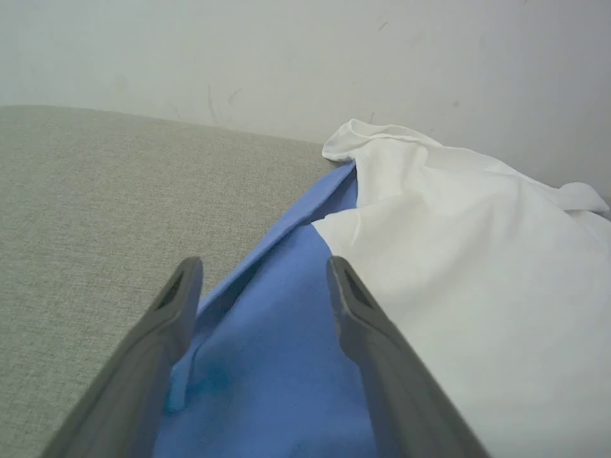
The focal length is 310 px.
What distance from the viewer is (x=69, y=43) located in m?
0.42

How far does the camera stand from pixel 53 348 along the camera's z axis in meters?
0.14

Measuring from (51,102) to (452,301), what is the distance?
25.54 inches

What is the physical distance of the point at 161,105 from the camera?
500 millimetres

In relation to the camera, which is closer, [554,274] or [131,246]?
[131,246]

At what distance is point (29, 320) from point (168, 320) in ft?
0.41

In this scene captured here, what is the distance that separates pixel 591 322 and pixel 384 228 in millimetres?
139

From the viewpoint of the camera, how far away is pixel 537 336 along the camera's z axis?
0.19 meters

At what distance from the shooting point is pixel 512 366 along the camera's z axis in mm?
172

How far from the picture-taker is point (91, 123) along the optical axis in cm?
32.0

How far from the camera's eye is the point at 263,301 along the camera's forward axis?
5.87 inches

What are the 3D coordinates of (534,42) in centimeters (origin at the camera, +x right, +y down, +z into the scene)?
(33.3, -27.2, 46.3)

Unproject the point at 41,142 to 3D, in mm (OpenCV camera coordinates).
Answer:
(-251, -82, 269)

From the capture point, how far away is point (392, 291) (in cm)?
18.1

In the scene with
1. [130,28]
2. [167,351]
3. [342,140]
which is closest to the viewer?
[167,351]

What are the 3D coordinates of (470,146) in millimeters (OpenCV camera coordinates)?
(294, -148, 579)

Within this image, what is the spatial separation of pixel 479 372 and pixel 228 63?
0.49 meters

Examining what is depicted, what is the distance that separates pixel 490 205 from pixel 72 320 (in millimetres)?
288

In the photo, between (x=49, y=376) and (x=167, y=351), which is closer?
(x=167, y=351)

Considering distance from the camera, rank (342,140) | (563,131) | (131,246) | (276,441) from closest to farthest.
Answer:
1. (276,441)
2. (131,246)
3. (342,140)
4. (563,131)

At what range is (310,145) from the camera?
0.35m

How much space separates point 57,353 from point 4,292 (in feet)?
0.17

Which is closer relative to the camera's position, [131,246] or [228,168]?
[131,246]
